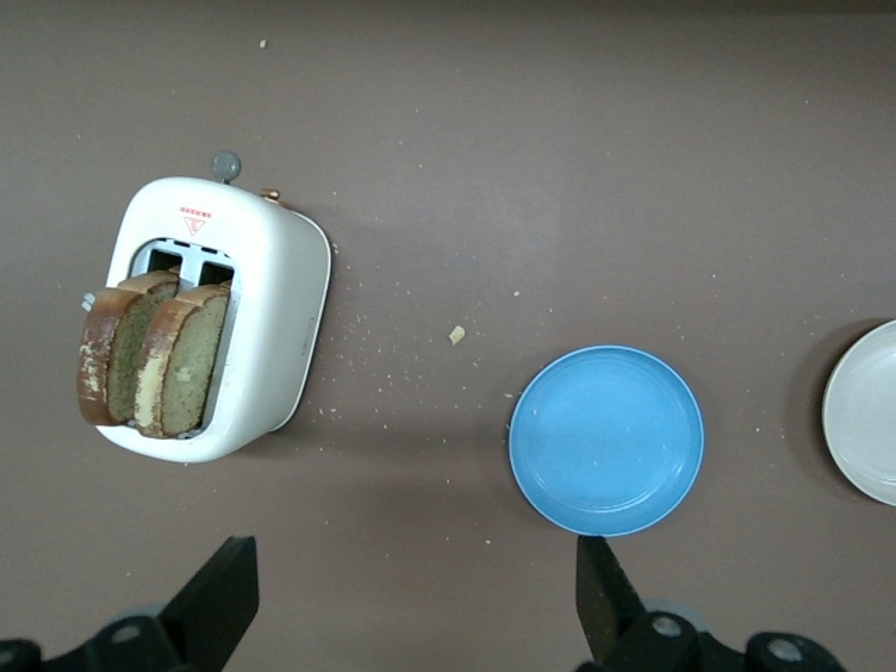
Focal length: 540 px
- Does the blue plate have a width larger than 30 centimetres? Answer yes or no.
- no
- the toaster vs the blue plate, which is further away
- the blue plate
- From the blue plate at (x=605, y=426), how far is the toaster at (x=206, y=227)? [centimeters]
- ~41.9 centimetres
